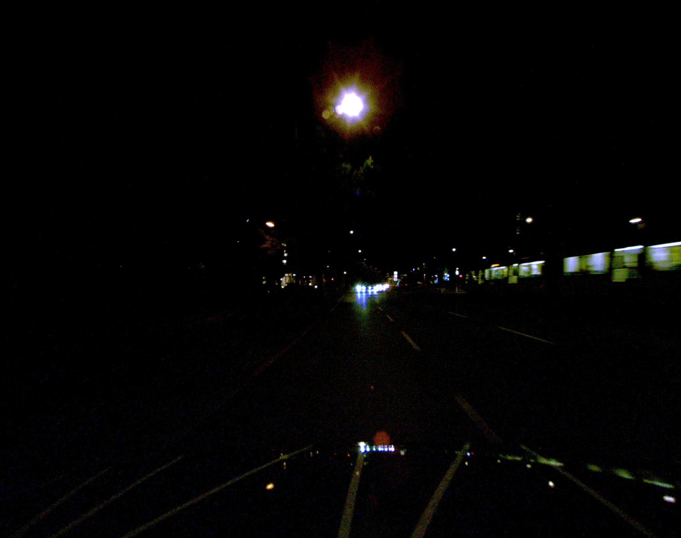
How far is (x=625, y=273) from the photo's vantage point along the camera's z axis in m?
13.1

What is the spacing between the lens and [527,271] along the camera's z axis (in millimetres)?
22388

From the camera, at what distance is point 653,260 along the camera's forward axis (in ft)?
38.1

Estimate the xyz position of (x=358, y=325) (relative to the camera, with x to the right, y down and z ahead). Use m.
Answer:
(0.96, 2.45, 12.87)

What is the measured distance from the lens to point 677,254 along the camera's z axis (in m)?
12.8

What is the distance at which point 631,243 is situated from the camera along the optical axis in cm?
1272

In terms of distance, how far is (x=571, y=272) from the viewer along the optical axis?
55.5ft

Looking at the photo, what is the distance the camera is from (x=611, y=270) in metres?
16.5

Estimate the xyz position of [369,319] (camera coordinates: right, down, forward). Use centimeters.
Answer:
(166, 256, 1484)

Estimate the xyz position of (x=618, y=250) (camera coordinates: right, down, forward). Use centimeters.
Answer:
(1333, -86, 1338)

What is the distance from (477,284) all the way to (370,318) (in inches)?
850

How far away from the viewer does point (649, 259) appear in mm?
11764

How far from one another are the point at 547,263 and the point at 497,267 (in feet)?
27.1

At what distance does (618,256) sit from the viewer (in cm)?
1337
